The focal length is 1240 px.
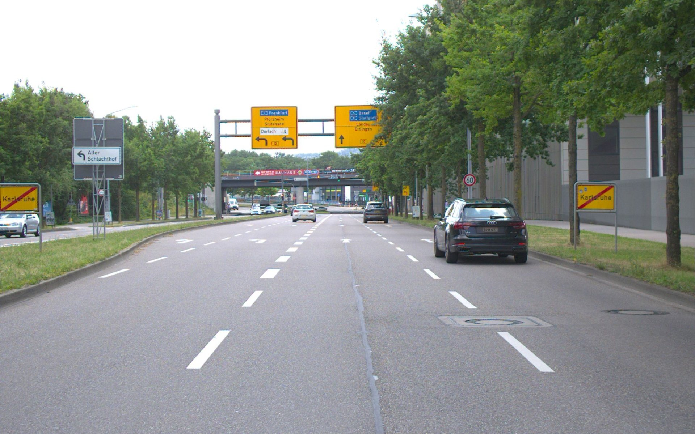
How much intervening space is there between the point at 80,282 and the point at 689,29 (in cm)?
1194

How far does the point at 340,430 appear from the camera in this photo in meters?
7.88

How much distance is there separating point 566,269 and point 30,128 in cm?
5492

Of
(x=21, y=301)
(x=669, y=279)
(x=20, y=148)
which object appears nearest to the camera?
(x=21, y=301)

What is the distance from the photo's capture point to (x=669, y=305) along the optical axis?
667 inches

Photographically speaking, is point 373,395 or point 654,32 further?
point 654,32

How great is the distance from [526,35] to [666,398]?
26.2 m

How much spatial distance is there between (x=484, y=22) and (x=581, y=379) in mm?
33073

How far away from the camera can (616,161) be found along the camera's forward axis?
236 feet

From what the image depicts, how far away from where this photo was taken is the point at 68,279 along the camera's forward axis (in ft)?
65.2

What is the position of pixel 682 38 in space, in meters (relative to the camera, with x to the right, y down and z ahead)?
(6.23, -3.20, 22.94)

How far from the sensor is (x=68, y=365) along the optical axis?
35.3 feet

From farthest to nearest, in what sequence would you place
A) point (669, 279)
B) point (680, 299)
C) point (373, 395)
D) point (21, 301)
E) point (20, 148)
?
point (20, 148) > point (669, 279) > point (680, 299) > point (21, 301) > point (373, 395)

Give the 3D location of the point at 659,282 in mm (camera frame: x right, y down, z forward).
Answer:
(4932, 1091, 19442)

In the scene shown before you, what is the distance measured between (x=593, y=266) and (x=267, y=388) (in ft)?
52.0

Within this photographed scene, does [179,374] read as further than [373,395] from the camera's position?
Yes

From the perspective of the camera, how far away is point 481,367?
10.9 m

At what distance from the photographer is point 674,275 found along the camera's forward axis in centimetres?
2020

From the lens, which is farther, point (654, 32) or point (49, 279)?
point (654, 32)

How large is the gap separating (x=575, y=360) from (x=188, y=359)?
3472mm

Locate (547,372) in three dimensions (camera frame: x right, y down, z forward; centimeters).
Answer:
(171, 134, 1047)

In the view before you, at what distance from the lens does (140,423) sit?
8031mm

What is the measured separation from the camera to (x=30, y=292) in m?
17.2
